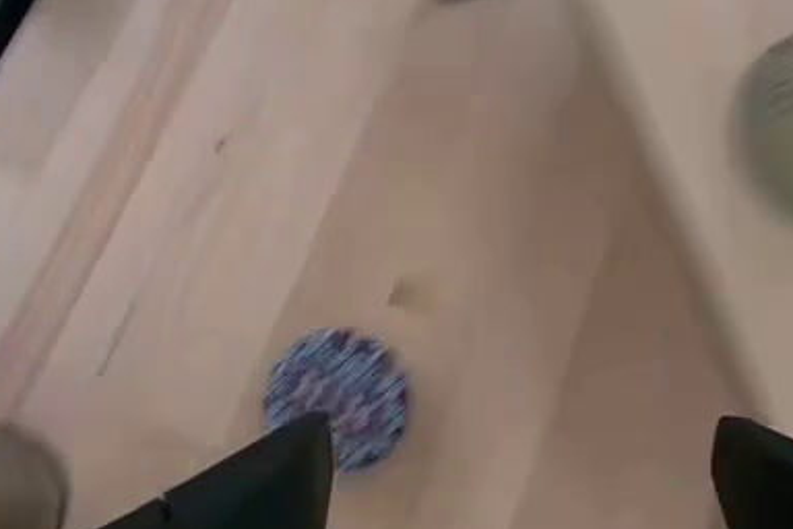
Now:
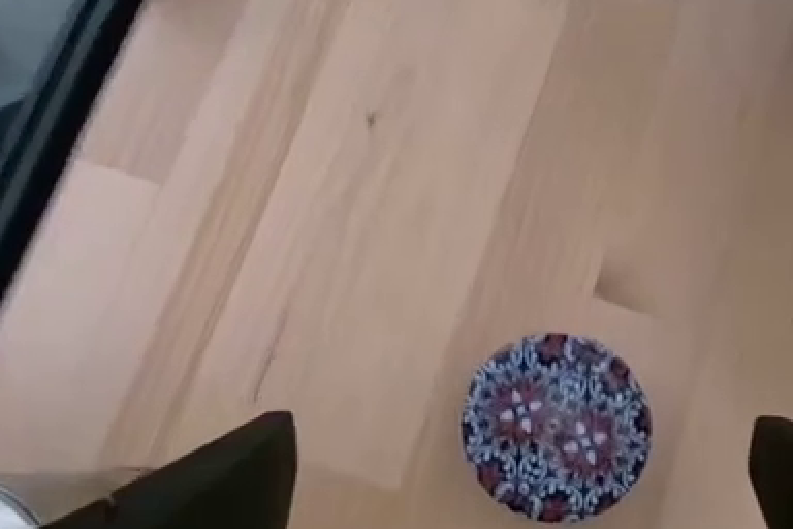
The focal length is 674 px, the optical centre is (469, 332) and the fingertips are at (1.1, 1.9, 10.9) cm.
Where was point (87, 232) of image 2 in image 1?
out of view
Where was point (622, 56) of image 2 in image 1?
[427, 116]
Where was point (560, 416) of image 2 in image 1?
[341, 391]
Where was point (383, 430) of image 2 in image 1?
[211, 397]
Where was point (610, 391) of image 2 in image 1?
[380, 374]
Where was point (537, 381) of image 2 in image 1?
[327, 364]
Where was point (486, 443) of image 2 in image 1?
[283, 409]
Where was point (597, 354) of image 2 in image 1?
[373, 346]
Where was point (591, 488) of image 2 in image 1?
[359, 446]
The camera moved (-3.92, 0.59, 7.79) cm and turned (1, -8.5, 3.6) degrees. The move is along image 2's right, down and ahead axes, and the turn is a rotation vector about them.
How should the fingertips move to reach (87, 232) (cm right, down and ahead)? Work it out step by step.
Match in image 1: out of view, so can't triangulate
Depth by eye ≈ 28.8 cm
Right of the camera ≈ -16.5 cm
Down from the camera ≈ -4.3 cm
Offset = (right, down, depth) - fingertips = (-16.5, -4.3, 28.8) - (1.1, 1.9, 10.9) = (-17.6, -6.2, 17.9) cm
Would the fingertips close on that exact spot? no
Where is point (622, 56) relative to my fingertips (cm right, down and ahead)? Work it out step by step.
Match in image 1: (427, 116)
Lens distortion: small
Corrected for the turn = (427, 116) rotated by (-1, 8.5, -3.6) degrees = (514, 129)
Parallax in x = 514 - 622 = -108 px
Pixels from centre = 514 - 469 = 45 px
Depth = (focal length · move right - pixels from centre · move ahead) / parallax = (674 · (-3.92) - 45 · 7.79) / (-108) = (-2642.08 - 350.55) / (-108) = -2992.63 / (-108) = 27.7 cm
Right of the camera = (x - centre x) · depth / focal length = (622 - 469) · 27.7 / 674 = 6.3 cm
Down from the camera = (y - centre y) · depth / focal length = (56 - 332) · 27.7 / 674 = -11.3 cm
Offset = (right, down, depth) - fingertips = (6.3, -11.3, 27.7) - (1.1, 1.9, 10.9) = (5.2, -13.2, 16.8) cm
Would the fingertips close on that exact spot? no
